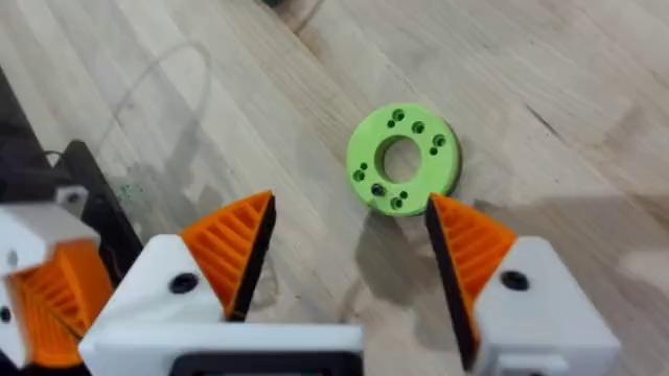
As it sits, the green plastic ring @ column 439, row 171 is 0.020 m tall.
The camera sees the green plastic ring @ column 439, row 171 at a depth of 0.281 m.
